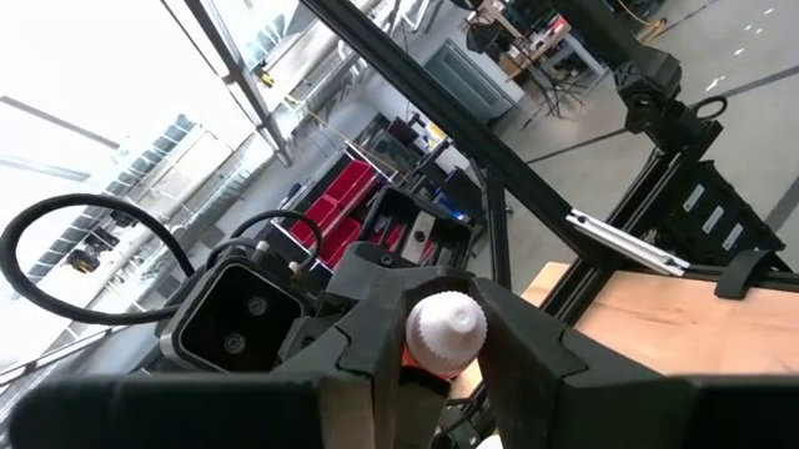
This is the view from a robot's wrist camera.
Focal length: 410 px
Give me the range from the camera to the white cap at (445, 326). Write numbers in words.
Answer:
Eight centimetres
Would a 3.1 centimetres slot accommodate the white cap at (445, 326) widthwise?
Answer:
Yes
